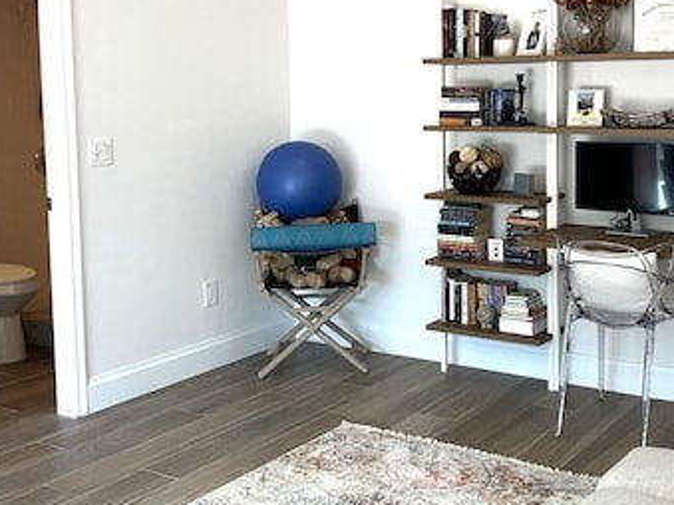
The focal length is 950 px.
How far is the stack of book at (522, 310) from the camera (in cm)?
455.1
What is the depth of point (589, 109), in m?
4.422
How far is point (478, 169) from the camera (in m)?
4.684
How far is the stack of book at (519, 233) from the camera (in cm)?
459.4
